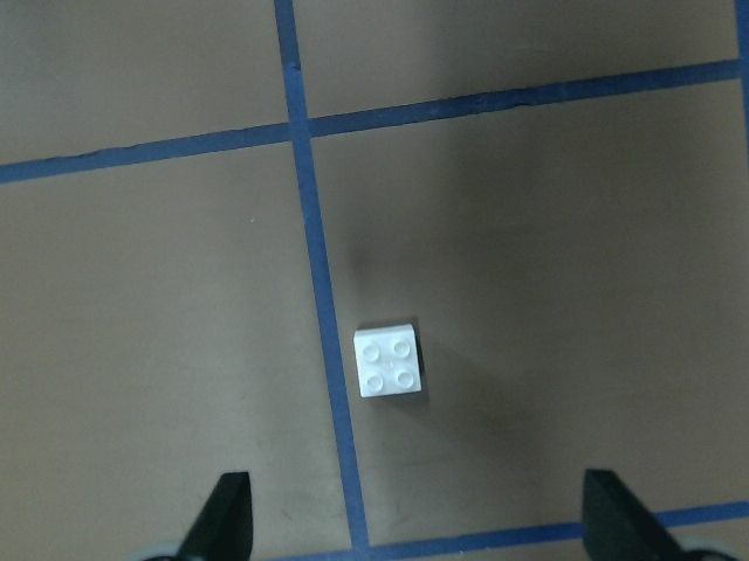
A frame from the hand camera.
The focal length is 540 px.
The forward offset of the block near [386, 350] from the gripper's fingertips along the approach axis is 12.9 centimetres.
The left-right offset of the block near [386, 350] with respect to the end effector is 0.9 centimetres to the left.
